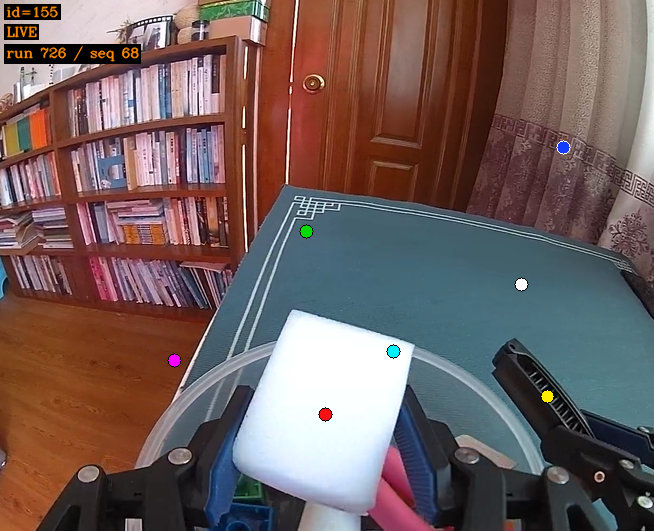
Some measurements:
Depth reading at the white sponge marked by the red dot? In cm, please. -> Approx. 8.9 centimetres.
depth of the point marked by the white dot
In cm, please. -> Approx. 35.7 centimetres.
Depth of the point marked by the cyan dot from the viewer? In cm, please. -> Approx. 10.5 centimetres.
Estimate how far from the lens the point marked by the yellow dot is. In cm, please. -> Approx. 12.5 centimetres.
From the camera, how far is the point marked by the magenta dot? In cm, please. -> Approx. 110.3 centimetres.
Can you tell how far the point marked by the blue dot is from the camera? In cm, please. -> Approx. 54.2 centimetres.
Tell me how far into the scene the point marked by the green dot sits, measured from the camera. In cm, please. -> Approx. 41.7 centimetres.
